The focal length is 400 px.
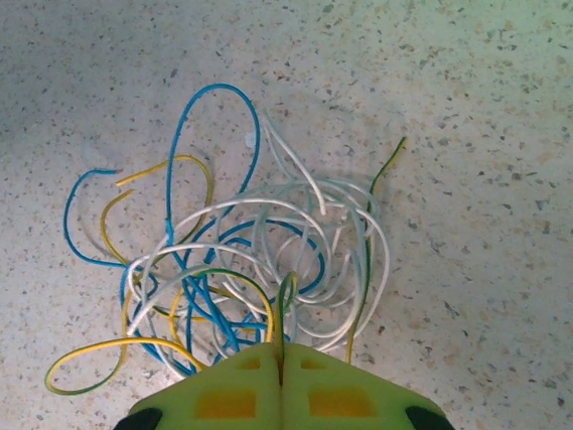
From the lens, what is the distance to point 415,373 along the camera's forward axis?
0.143m

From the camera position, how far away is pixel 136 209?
19.8cm

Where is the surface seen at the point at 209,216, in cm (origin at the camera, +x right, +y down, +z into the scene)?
(-3.6, 0.0, 18.3)

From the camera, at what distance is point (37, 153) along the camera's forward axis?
23.0cm

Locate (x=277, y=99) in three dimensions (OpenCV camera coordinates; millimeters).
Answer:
(-4, -54, 185)

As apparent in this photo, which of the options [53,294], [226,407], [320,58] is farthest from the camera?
[53,294]

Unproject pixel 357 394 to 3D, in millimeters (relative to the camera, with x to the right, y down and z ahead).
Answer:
(13, 32, 70)

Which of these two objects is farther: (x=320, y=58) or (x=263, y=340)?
(x=320, y=58)

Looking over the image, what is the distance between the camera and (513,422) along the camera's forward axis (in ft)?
0.429

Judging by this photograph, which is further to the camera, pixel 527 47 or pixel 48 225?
pixel 48 225

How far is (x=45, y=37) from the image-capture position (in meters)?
0.249

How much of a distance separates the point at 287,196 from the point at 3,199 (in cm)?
18.1

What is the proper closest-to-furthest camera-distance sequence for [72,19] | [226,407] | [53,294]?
[226,407] < [53,294] < [72,19]

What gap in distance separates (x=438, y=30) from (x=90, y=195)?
7.40 inches

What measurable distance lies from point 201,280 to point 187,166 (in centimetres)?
5.8

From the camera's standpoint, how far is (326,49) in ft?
0.597

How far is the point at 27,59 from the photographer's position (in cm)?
25.1

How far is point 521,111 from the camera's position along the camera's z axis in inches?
5.92

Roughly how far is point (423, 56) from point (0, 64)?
268 mm

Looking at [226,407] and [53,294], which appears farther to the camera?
[53,294]

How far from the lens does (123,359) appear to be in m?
0.182

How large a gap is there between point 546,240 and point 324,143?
9.1 cm
